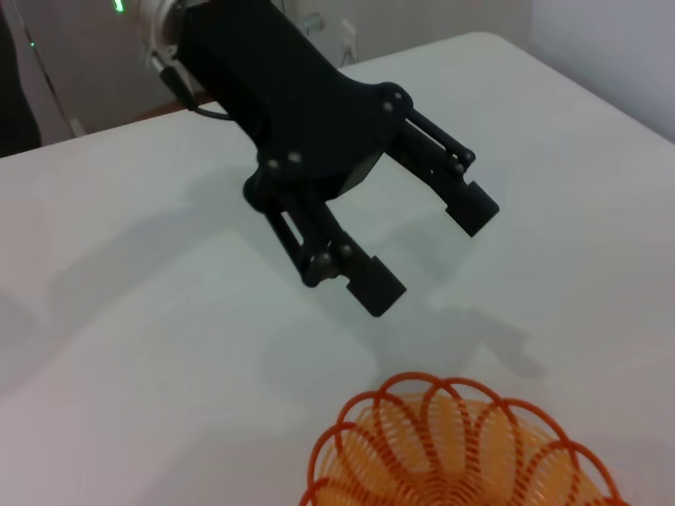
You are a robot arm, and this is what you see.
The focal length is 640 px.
- Depth estimate for the point at (214, 288), please. Use centimeters. Just the number.
= 46.5
- Measure the point at (648, 295) to the point at (175, 473), straight line. Use centimeters. Just the number.
= 32.2
- quick q: the point at (648, 295) under 20 cm from the cam?
= nope
- Of the point at (146, 384) and the point at (219, 217), which has the smaller depth?
= point at (146, 384)
